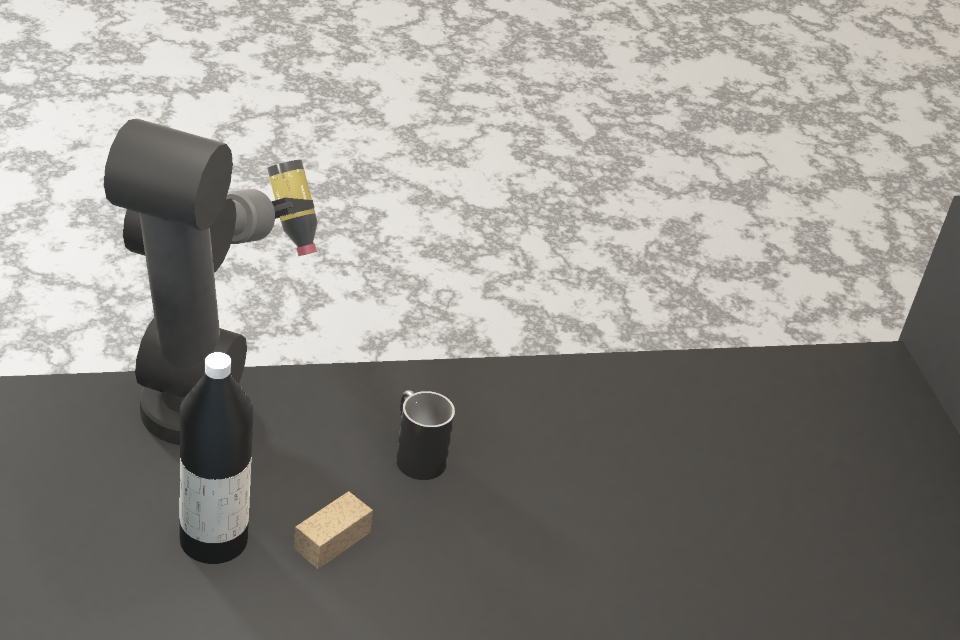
(1) Identify whichever of the bottle at (296,188) and the surface at (490,294) lies farther from the camera.
Solution: surface at (490,294)
(2) Tell me the distance between the surface at (178,433) and the mug at (424,434). Measure in m.
Solution: 0.34
(3) The box at (333,529) — depth? Measure in m.
Solution: 2.02
(4) The box at (333,529) and the bottle at (296,188): distance? Measure in m.
Solution: 0.62
(5) How far off is the mug at (424,434) from whoever took this picture? Measure in m.
Solution: 2.12
(6) distance from camera to the surface at (164,421)? Measure in m.
Solution: 2.15
(7) Kindly provide the distance between the surface at (164,421) and the surface at (754,288). Measure in m.
Solution: 2.22
(8) the surface at (754,288) further from lens than the surface at (178,433)
Solution: yes
